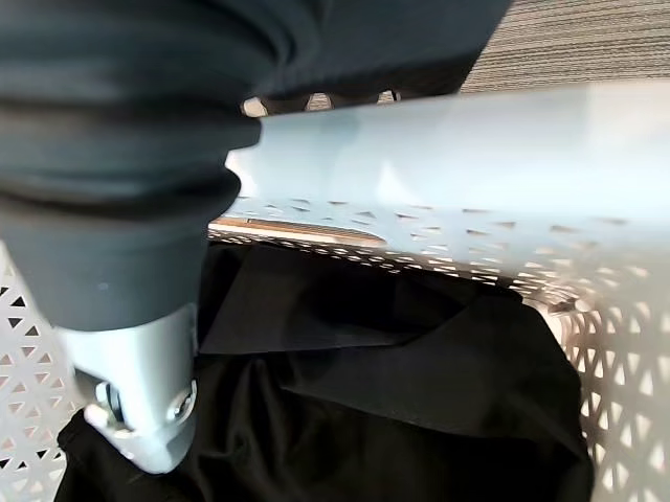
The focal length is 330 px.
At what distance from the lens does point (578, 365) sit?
5.73 inches

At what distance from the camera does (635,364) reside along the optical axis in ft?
0.331

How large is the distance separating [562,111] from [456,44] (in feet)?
0.097

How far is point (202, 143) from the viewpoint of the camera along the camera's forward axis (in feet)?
0.153

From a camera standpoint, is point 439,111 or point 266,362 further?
point 266,362

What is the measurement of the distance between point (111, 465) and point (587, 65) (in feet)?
2.407

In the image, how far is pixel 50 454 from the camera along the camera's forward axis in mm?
226

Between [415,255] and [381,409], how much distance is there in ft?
0.250

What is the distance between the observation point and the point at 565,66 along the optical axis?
1.671ft

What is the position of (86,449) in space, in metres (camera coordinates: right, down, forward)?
(-0.124, 0.098, 0.176)

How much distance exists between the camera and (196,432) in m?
0.183

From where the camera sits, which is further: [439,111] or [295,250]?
[295,250]

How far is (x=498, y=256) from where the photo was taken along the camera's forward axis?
0.101 m

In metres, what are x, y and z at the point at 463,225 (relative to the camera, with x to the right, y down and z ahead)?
(0.033, -0.009, 0.076)

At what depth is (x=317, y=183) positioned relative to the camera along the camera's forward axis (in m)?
0.075

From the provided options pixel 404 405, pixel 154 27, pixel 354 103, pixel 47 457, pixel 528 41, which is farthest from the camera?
pixel 528 41

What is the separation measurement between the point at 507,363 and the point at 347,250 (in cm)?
8.6

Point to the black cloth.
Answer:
(398,397)
